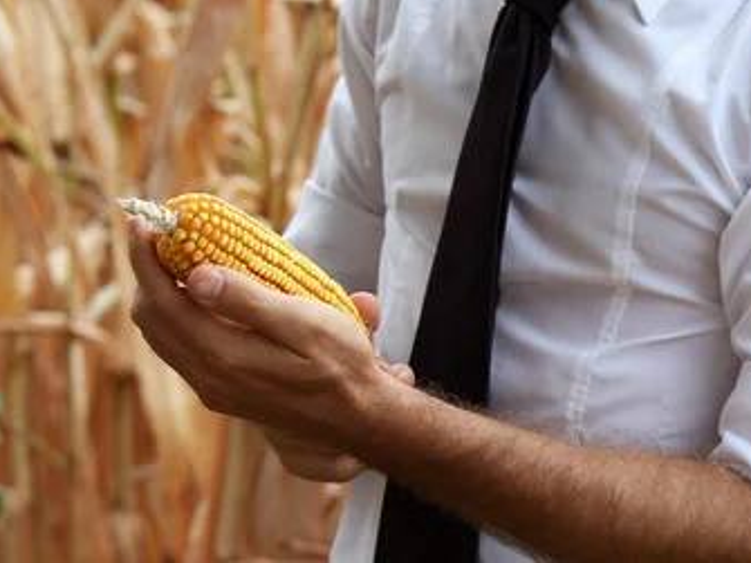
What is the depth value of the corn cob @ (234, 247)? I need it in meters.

1.555 m

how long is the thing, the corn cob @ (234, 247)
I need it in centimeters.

16.5 cm

